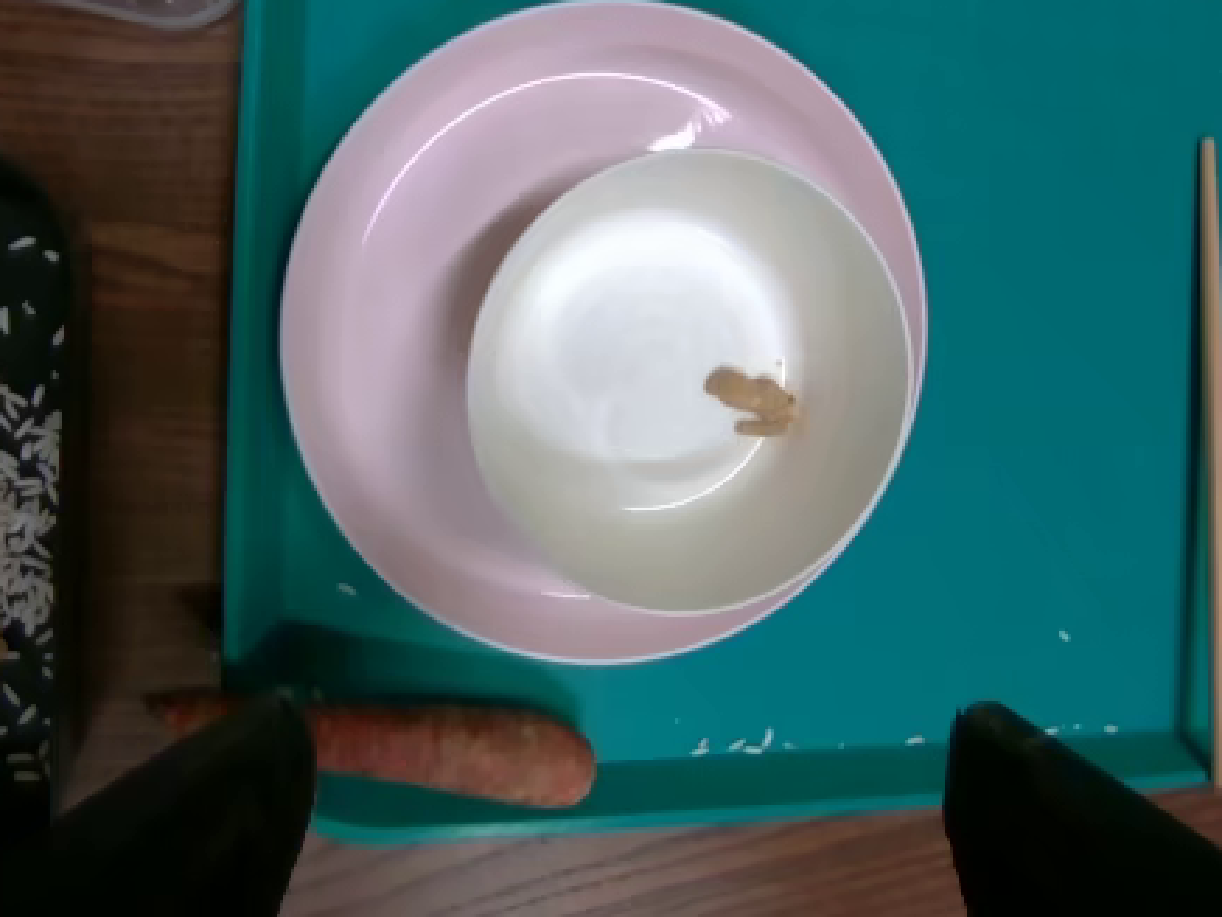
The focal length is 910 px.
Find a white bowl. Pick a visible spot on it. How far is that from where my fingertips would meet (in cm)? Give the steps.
Where the fingertips would meet: at (623, 737), depth ≈ 9.5 cm
White bowl: at (696, 267), depth ≈ 27.2 cm
Ahead = object depth − fingertip depth = 27.2 − 9.5 = 17.7 cm
Right of the fingertips ≈ 2.0 cm
Down from the fingertips ≈ -7.7 cm
Distance = √(ahead² + right² + down²) = √(17.7² + 2.0² + (-7.7)²) = 19.4 cm
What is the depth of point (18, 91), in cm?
23.2
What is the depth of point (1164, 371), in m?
0.332
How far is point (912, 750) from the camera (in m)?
0.326
